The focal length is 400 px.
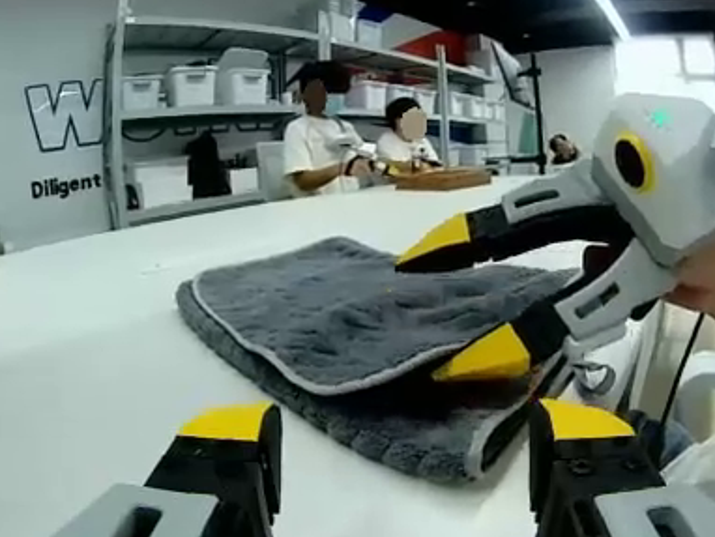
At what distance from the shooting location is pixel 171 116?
2.006 meters

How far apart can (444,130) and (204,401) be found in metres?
3.860

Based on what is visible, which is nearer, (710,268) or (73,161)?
(710,268)

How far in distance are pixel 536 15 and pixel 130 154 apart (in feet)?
15.886

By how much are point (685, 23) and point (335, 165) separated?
551.9 cm

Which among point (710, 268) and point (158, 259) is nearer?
point (710, 268)

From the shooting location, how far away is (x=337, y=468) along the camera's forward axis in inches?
6.77

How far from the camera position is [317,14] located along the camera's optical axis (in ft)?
8.518

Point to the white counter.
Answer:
(38,384)

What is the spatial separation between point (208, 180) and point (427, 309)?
2.481 meters

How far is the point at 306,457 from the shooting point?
18.1 centimetres

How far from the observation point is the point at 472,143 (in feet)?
14.771

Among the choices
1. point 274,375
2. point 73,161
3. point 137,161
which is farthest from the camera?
point 137,161

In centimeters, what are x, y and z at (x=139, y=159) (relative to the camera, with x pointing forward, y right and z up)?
(239.3, -153.8, 70.9)

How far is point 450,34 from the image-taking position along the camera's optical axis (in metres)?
4.308

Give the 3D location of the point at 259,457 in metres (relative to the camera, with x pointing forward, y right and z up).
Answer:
(0.085, -0.024, -0.045)

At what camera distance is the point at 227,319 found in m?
0.314

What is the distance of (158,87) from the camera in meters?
1.986
